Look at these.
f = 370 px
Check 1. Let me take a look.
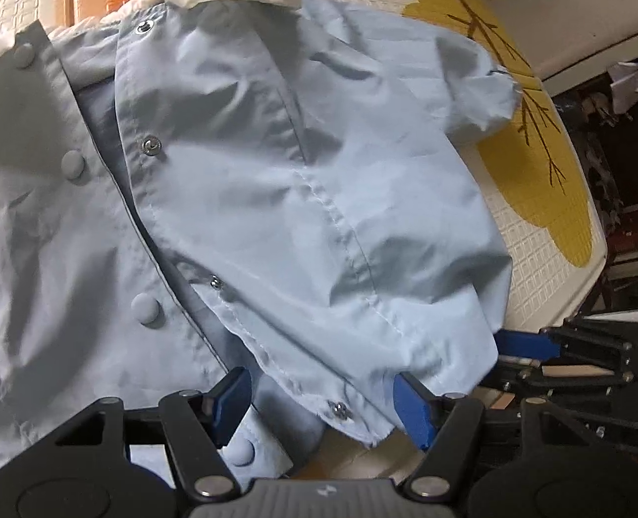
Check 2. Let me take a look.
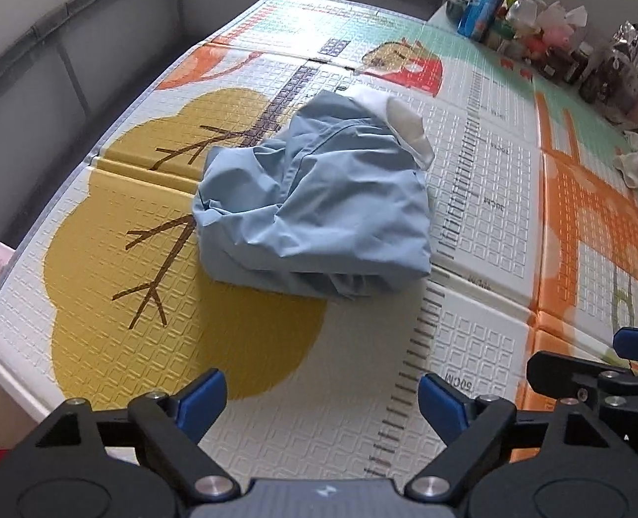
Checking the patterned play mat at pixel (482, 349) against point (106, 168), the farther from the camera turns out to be point (106, 168).
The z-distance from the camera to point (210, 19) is 1477 millimeters.
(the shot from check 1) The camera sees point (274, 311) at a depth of 169 millimeters.
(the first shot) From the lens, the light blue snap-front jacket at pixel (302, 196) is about 193 millimeters away.
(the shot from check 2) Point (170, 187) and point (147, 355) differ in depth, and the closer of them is point (147, 355).
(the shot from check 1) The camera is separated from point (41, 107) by 136 millimeters.
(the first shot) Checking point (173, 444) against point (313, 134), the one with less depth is point (173, 444).
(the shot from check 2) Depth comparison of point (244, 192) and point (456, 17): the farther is point (456, 17).
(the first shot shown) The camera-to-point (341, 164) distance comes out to 206 millimeters.
